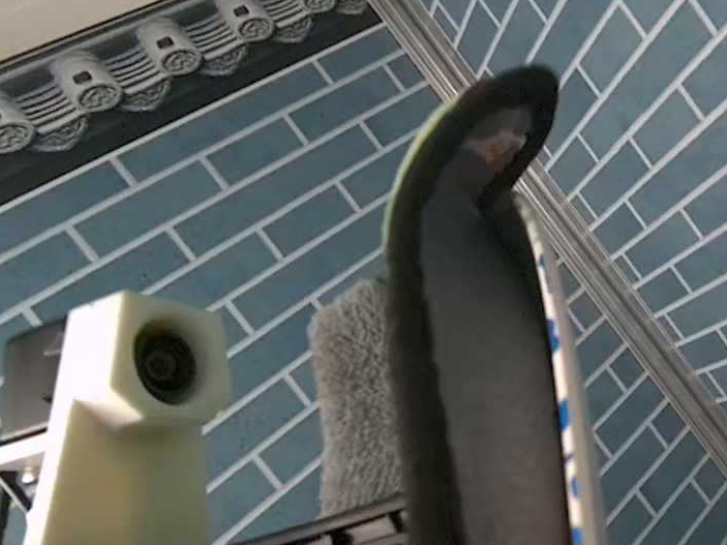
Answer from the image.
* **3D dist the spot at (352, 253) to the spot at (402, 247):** 63.3 cm
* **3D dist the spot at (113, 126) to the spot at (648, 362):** 57.4 cm
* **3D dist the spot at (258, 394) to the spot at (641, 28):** 45.5 cm
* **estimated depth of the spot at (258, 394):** 69.2 cm
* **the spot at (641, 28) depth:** 55.8 cm
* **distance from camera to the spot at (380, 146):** 78.0 cm
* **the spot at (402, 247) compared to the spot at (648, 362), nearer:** the spot at (402, 247)
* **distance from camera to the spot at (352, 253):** 74.3 cm
